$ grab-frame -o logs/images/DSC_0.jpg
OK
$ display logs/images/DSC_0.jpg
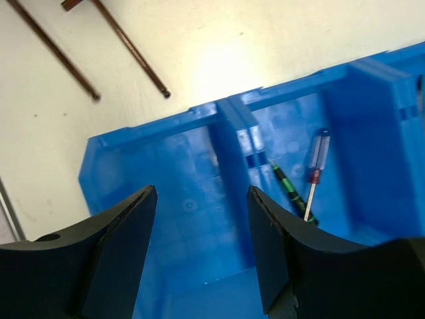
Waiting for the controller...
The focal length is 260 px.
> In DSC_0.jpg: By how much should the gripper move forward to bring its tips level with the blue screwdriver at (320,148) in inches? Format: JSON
{"answer_in": 5.9}
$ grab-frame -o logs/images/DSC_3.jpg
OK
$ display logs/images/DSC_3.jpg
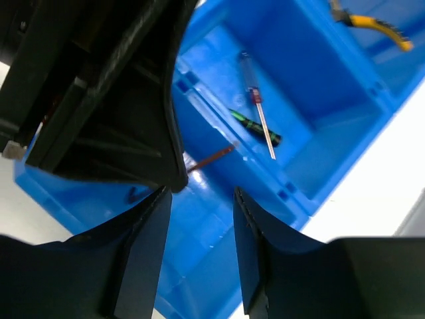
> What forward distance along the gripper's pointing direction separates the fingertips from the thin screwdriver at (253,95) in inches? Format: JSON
{"answer_in": 7.9}
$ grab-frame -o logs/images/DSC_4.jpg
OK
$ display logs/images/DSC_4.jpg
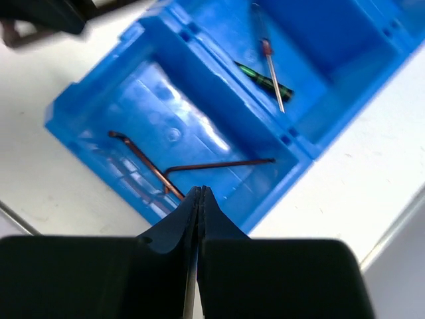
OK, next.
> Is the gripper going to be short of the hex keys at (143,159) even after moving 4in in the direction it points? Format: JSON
{"answer": true}
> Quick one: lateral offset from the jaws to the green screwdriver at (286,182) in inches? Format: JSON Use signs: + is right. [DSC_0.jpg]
{"right_in": 3.9}
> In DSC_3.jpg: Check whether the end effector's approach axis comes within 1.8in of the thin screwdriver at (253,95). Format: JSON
{"answer": false}
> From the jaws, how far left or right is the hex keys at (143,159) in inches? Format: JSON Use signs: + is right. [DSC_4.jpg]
{"right_in": -3.3}
